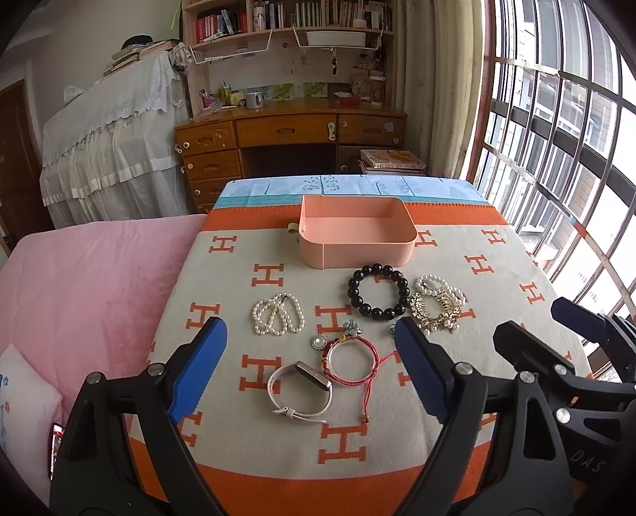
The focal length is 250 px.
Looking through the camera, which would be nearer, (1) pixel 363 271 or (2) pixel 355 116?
(1) pixel 363 271

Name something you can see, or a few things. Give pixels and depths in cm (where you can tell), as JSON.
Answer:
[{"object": "empty pink tray", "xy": [356, 249], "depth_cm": 32.9}, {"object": "small round pendant", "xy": [318, 341], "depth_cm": 26.7}, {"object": "red cord bracelet", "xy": [352, 359]}, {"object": "wooden desk", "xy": [290, 139], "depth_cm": 110.1}, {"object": "white pearl bracelet", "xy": [277, 314]}, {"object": "white watch", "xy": [300, 391], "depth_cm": 22.4}]

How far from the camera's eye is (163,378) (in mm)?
65

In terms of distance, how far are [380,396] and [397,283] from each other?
0.158 m

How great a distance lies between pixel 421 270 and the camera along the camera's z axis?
0.345 metres

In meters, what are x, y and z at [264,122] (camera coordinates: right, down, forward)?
(-0.226, -0.603, 1.041)

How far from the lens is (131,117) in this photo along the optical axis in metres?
0.929

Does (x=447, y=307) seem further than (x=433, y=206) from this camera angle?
No

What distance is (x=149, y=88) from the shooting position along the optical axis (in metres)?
0.894

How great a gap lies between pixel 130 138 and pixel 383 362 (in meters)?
1.459

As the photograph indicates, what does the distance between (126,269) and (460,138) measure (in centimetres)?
109.8

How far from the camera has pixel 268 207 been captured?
48.4 centimetres

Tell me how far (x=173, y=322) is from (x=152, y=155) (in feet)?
3.803

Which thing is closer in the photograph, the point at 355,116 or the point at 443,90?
the point at 443,90

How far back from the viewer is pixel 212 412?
20.1 centimetres

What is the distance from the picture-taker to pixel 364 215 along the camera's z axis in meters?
0.441

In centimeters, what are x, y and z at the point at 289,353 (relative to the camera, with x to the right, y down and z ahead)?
(-2.6, 11.9, 25.9)

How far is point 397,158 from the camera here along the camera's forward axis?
935 millimetres
